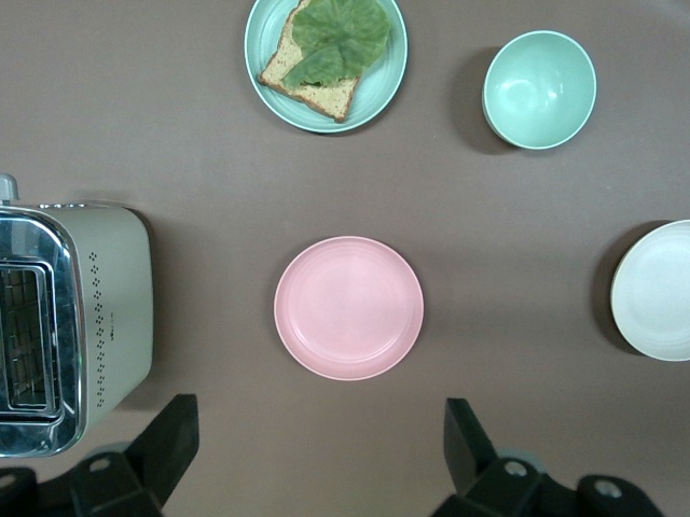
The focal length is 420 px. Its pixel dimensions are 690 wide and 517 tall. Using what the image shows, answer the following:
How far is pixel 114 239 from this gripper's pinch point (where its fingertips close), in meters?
0.40

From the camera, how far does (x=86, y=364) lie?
41.1 centimetres

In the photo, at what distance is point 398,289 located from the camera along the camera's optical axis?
57.6 cm

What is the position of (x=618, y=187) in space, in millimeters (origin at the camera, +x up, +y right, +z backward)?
(103, 368, -565)

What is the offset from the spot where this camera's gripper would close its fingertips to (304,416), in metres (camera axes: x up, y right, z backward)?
(-0.160, -0.053, -0.441)

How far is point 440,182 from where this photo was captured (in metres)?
0.56

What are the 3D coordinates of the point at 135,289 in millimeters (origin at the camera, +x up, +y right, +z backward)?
(-32, -260, -507)

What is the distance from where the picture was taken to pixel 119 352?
471 mm

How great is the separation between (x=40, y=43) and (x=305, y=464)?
66.8 centimetres

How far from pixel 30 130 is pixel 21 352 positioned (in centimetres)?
29.9

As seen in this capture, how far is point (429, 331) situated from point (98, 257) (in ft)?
1.38

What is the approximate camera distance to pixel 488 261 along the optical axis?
1.892 feet

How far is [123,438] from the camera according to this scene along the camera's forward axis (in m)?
0.60

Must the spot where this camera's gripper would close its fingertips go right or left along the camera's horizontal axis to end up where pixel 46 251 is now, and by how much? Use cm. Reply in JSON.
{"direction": "left", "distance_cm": 27.2}

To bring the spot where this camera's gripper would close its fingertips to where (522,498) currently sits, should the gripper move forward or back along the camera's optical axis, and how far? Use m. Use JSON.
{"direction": "back", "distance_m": 0.069}

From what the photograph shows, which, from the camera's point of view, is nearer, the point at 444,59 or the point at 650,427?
the point at 444,59

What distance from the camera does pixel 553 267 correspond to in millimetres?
579

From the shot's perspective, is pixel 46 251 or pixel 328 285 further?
pixel 328 285

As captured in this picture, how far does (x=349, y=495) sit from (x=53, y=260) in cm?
50.9

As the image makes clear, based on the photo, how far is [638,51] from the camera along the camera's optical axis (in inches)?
21.26

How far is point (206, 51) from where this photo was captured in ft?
1.73

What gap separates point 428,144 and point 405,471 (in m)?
0.47

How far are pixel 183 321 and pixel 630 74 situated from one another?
26.98 inches

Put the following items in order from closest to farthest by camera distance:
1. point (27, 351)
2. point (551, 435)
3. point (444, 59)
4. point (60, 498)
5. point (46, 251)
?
point (60, 498) → point (46, 251) → point (27, 351) → point (444, 59) → point (551, 435)

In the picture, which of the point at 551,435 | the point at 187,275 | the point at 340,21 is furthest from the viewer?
the point at 551,435

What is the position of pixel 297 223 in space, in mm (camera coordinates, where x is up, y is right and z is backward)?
(54, -69, -565)

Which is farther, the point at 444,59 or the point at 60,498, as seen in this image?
the point at 444,59
